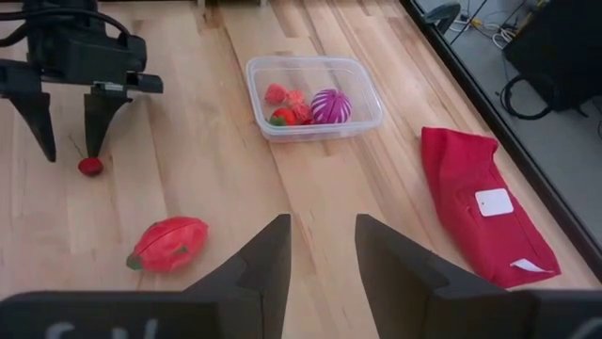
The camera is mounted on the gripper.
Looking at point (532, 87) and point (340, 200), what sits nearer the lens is point (340, 200).
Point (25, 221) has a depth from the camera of 30 cm.
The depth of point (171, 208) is 34 cm.
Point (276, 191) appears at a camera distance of 38 cm.
